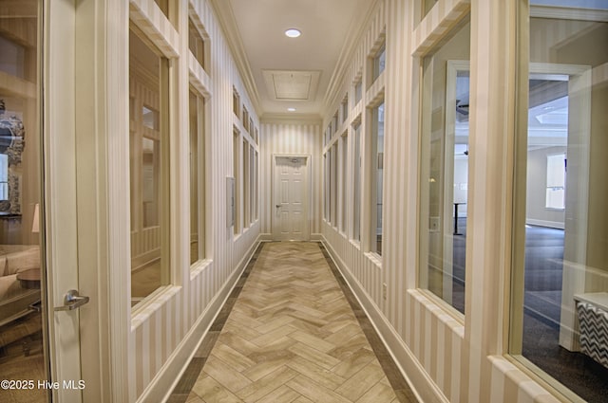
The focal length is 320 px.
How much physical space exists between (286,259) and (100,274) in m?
5.21

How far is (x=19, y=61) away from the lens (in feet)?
3.83

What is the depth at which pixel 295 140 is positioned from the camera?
29.1 ft

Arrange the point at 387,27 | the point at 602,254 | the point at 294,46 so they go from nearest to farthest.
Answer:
the point at 602,254
the point at 387,27
the point at 294,46

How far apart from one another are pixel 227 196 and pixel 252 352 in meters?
1.97

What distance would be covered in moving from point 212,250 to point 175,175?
126cm

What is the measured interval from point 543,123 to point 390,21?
1.87 m

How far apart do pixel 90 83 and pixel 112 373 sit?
4.33 feet

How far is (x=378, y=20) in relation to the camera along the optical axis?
3.29 meters

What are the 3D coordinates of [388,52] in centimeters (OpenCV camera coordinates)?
(76, -135, 292)

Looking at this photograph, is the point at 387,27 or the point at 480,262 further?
the point at 387,27

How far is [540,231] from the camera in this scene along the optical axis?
1583 mm

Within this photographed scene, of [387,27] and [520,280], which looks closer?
[520,280]

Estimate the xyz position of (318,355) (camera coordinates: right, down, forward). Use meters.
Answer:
(0.12, 1.29, 2.71)

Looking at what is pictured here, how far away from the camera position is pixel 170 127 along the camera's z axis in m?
2.36

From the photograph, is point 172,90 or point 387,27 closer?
point 172,90

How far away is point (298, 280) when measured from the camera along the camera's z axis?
503 centimetres

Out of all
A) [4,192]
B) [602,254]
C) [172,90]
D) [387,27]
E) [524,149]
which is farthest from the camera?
[387,27]

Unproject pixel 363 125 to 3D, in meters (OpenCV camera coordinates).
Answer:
(0.72, -0.92, 3.89)

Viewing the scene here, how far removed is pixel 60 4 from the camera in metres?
1.36

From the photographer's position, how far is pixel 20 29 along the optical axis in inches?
46.2

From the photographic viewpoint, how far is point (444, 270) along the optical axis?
7.68 feet

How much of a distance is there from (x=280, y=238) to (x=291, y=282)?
4.03 meters
